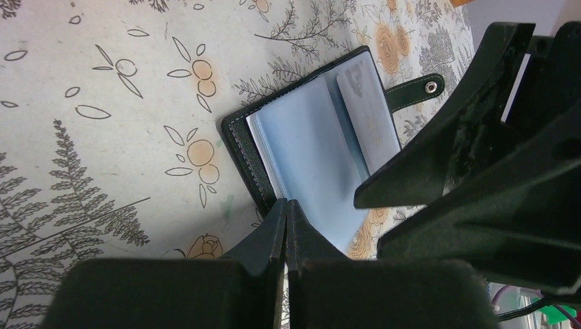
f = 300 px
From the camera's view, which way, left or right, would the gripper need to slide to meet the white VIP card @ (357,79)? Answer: right
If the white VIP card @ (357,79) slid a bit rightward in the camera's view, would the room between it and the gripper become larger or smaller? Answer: larger
